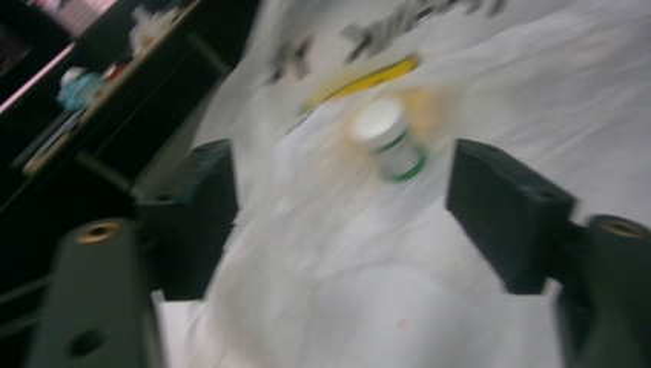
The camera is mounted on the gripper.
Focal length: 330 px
Prompt: depth from camera for the small white-capped bottle @ (387, 138)
Options: 36.2 cm | 14.9 cm | 23.2 cm
Response: 23.2 cm

Prompt: What's the length of the vector from pixel (476, 293) to the small white-capped bottle @ (387, 138)?
Options: 23.6 cm | 11.2 cm | 5.3 cm | 49.7 cm
Response: 11.2 cm

Prompt: i need the depth for pixel (212, 89)
Options: 100.8 cm | 173.7 cm
Response: 173.7 cm

Prompt: Distance from pixel (108, 152) to pixel (155, 174)?
Options: 10.1 cm | 105.0 cm | 48.2 cm | 22.1 cm
Response: 22.1 cm

Prompt: Estimate the true distance between pixel (528, 157) and pixel (628, 259).
Options: 17.3 cm | 35.8 cm
Response: 17.3 cm

Prompt: For this photo, is pixel (2, 137) or pixel (476, 293) closer to the camera?
Options: pixel (2, 137) | pixel (476, 293)
Response: pixel (476, 293)

